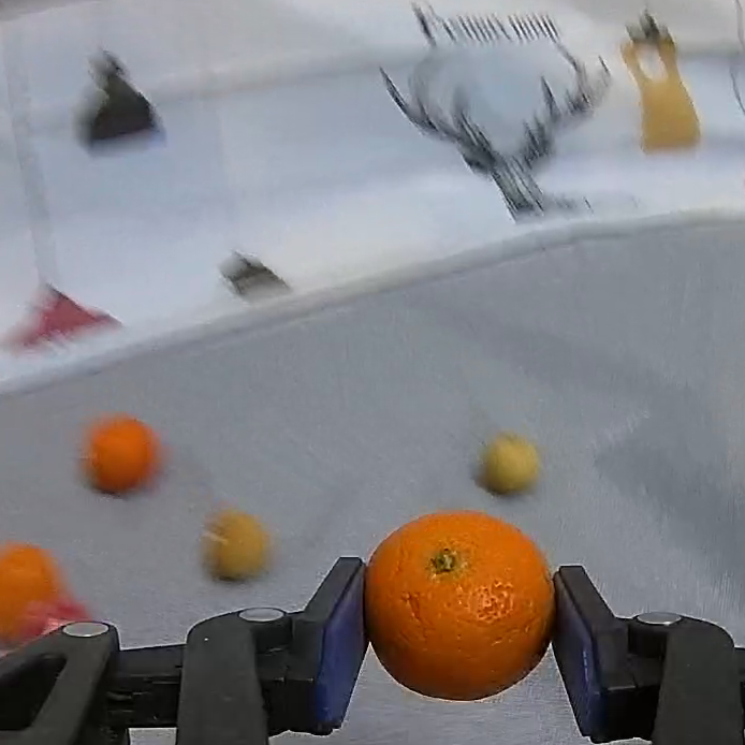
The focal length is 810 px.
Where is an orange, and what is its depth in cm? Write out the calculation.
Position in the image: (455, 590)
Edge pixels: (365, 605), (553, 605)
Apparent span = 553 − 365 = 188 px
True span ≈ 2.9 cm
Distance = focal length × true span ÷ apparent span = 810 × 2.9 ÷ 188 = 12.5 cm
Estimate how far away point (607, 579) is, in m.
0.30
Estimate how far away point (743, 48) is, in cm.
67.5
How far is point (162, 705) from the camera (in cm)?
8.5
